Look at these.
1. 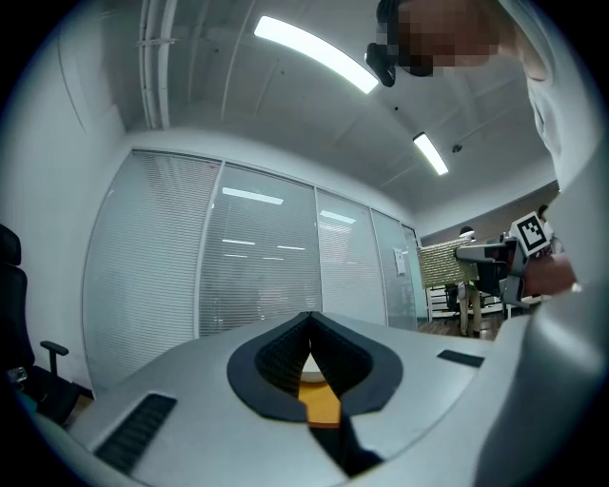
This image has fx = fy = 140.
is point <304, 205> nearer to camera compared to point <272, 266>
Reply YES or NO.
NO
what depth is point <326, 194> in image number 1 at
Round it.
185cm
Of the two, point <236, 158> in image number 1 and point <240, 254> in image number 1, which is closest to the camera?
point <240, 254> in image number 1
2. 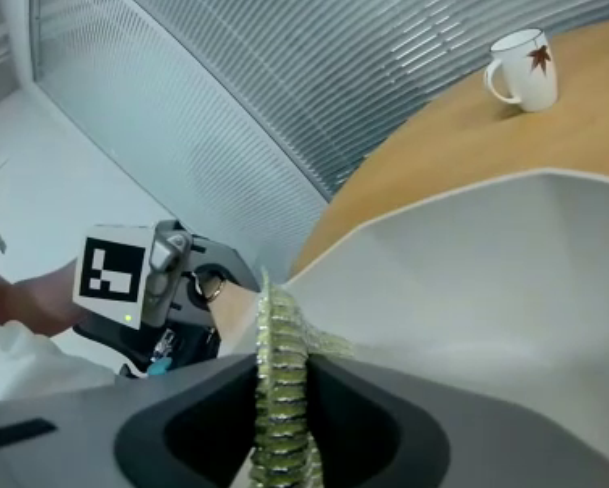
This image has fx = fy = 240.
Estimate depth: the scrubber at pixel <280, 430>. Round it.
8cm
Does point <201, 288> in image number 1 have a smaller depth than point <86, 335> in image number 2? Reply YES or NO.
YES
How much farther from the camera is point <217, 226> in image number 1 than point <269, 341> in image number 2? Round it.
98cm
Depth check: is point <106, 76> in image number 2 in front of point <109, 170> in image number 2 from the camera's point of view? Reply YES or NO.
YES
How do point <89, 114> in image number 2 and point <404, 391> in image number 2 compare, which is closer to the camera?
point <404, 391> in image number 2
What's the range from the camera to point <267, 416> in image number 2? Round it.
8cm
